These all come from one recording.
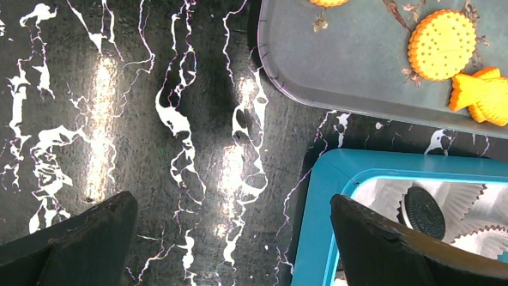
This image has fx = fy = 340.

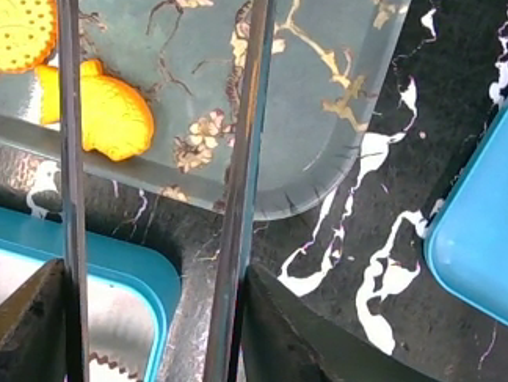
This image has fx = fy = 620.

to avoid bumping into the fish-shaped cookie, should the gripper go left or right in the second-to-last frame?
left
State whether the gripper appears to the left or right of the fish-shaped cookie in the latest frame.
right
